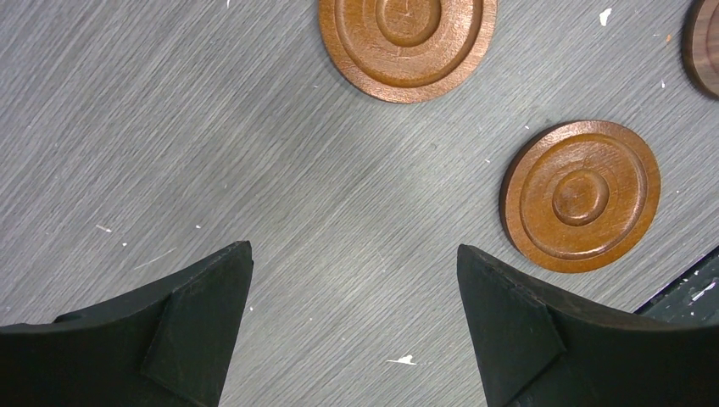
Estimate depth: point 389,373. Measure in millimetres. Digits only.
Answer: 295
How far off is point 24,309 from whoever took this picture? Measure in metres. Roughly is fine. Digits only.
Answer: 0.27
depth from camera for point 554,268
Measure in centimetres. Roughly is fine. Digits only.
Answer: 27
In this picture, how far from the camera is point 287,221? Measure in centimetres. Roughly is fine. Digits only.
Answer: 26
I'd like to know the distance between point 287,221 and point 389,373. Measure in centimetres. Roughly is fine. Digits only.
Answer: 15
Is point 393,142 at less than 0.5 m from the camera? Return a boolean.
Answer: true
